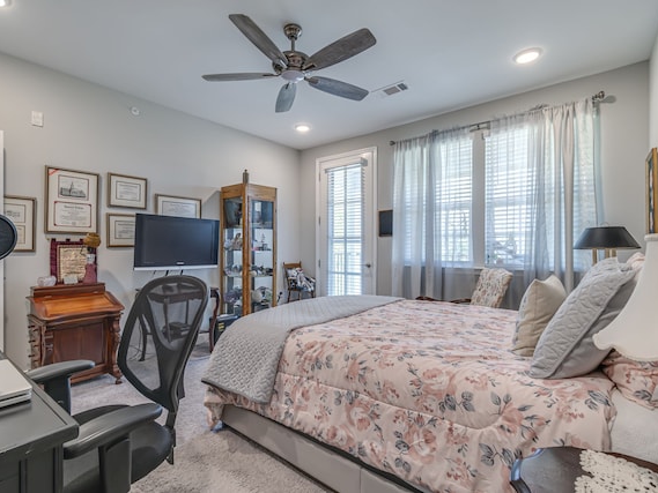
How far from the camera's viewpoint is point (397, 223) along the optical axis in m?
4.43

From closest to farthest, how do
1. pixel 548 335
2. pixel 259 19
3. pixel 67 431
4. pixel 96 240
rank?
pixel 67 431, pixel 548 335, pixel 259 19, pixel 96 240

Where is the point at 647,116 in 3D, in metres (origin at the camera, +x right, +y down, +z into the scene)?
(2.69, -1.11, 3.05)

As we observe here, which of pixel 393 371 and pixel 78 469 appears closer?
pixel 78 469

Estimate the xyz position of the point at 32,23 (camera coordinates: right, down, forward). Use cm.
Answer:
(-215, -162, 238)

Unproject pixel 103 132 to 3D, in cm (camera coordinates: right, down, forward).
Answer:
(-228, -116, 335)

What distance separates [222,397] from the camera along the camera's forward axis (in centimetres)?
209

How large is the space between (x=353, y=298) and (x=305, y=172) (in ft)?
9.96

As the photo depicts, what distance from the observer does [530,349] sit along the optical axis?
158 cm

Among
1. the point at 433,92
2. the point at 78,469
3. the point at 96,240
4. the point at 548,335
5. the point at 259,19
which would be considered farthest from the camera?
the point at 433,92

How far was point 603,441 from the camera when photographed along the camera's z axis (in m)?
1.07

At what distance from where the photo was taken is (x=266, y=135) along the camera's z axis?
4901mm

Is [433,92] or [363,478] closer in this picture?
[363,478]

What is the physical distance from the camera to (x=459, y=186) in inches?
157

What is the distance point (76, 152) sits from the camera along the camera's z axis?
3.18m

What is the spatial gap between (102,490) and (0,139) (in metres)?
2.99

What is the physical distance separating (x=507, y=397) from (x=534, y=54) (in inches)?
115

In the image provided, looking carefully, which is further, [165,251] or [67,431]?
[165,251]

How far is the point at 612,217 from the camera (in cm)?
320

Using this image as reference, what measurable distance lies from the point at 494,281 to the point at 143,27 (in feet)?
12.1

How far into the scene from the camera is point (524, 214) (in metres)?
3.57

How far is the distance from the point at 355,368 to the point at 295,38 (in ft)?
7.75

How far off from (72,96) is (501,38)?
3.79 meters
